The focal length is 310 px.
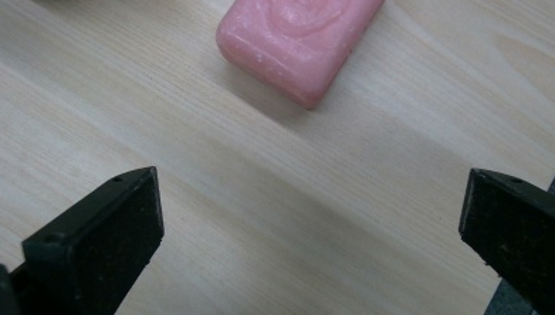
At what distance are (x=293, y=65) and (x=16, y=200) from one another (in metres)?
0.143

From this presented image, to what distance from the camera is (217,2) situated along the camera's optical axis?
15.5 cm

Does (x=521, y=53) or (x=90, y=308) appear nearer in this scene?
(x=90, y=308)

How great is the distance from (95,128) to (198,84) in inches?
2.10

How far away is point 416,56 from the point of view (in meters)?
0.153

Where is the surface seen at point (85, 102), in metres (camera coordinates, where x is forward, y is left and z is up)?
(0.150, 0.093, 0.027)

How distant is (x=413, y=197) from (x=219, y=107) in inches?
4.05

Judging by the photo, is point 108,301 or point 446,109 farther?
point 446,109

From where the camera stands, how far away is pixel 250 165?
0.483ft

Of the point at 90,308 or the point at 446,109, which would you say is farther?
the point at 446,109

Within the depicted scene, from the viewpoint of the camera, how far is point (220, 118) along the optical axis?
14.9 centimetres

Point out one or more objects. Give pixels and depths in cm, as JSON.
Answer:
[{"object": "pink soap", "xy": [303, 33], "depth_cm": 12.4}]

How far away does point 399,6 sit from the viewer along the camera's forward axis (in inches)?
6.11

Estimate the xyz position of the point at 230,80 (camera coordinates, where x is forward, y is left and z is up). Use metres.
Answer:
(0.151, 0.023, 0.038)

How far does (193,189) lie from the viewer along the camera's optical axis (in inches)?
5.76

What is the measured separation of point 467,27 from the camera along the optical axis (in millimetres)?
154

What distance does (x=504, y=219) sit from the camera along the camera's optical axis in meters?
0.074

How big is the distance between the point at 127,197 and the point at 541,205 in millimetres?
93
